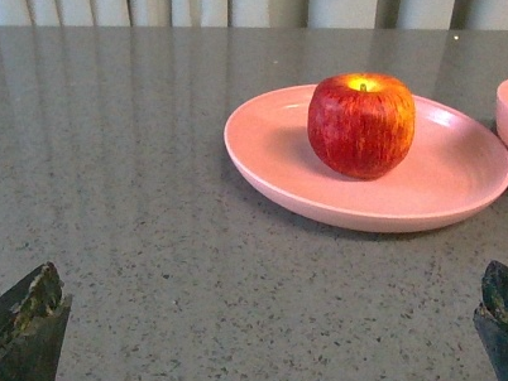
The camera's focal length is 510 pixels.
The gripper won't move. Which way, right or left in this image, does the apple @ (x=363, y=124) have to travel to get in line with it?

Left

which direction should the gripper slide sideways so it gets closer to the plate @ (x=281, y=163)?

Right

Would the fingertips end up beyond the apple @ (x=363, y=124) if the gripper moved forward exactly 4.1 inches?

No

